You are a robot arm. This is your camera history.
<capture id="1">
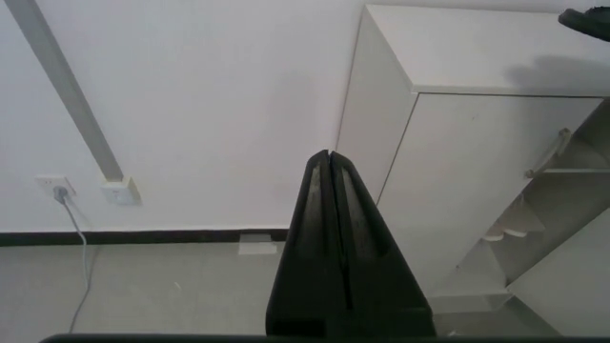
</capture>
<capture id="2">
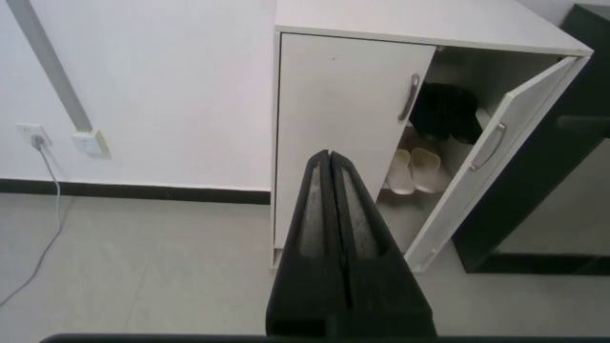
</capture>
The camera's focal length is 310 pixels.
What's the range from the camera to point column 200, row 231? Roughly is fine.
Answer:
1.19 meters
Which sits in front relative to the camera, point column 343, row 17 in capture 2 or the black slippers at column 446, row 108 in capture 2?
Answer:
point column 343, row 17 in capture 2
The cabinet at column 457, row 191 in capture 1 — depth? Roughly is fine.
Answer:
0.53 meters
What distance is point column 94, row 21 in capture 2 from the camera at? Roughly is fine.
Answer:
0.78 meters
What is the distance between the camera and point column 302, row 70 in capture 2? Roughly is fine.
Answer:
0.55 meters
